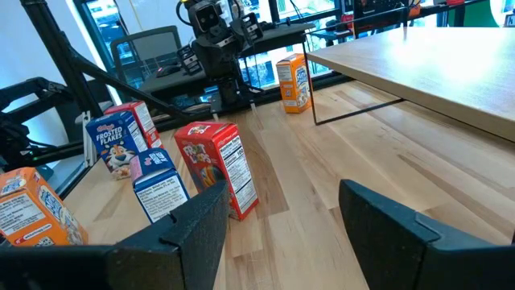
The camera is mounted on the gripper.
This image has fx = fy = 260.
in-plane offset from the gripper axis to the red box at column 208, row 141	7.1 cm left, then 4.2 cm down
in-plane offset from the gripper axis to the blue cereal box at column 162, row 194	10.2 cm left, then 6.9 cm down
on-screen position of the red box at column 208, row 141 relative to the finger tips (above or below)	above
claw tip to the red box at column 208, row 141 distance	19.5 cm
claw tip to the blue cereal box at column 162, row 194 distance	16.6 cm
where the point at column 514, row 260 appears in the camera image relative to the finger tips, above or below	below
